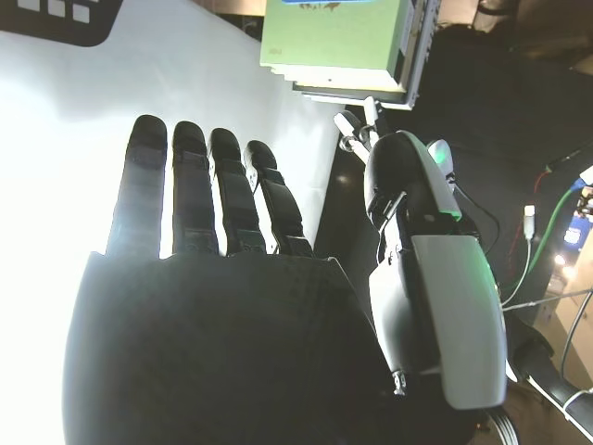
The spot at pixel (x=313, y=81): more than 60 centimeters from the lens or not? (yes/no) No.
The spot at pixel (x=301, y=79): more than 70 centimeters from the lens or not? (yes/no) No.
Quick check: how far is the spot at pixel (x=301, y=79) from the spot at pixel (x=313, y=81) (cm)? They're about 1.8 centimeters apart.
